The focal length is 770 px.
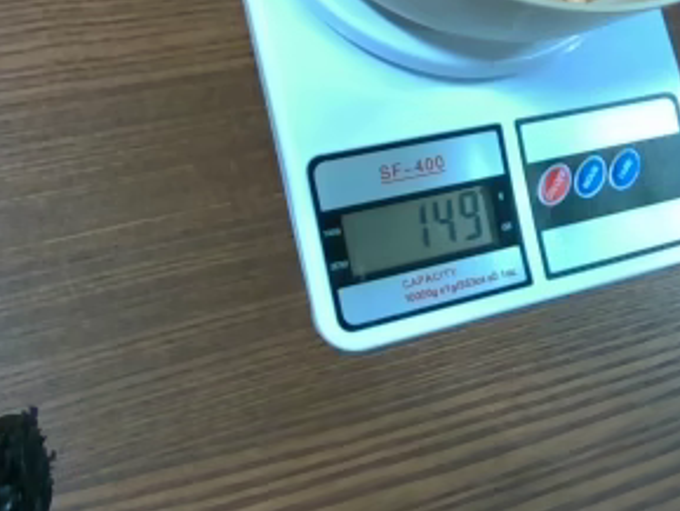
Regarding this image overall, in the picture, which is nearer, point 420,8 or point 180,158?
point 420,8

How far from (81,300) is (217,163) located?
0.059 m

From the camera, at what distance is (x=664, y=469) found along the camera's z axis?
27.3cm

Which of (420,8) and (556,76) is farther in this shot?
(556,76)

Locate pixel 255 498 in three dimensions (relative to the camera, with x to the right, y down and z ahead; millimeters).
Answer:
(-25, 74, 246)

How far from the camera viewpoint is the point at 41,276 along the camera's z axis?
0.794ft

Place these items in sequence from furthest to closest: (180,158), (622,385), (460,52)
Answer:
(622,385)
(180,158)
(460,52)

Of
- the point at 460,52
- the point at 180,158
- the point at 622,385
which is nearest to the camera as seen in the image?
the point at 460,52

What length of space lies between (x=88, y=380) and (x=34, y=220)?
51mm

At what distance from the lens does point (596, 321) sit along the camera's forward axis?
0.275 meters

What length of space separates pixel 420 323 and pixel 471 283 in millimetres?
22

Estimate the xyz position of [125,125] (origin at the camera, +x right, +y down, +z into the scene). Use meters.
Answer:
(-0.068, -0.042, 0.252)

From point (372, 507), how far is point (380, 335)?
56 millimetres

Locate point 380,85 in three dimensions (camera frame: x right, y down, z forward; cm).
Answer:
(1.3, -5.5, 24.4)

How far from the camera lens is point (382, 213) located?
244 millimetres

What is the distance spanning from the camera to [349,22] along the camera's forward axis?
0.230 m

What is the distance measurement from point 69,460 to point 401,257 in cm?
11.5

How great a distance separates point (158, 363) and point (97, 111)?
82 millimetres

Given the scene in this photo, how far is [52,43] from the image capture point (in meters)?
0.250

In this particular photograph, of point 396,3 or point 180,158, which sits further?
point 180,158

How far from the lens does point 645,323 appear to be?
278 mm

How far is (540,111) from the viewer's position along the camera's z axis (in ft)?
0.838

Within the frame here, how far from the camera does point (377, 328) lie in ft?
0.799
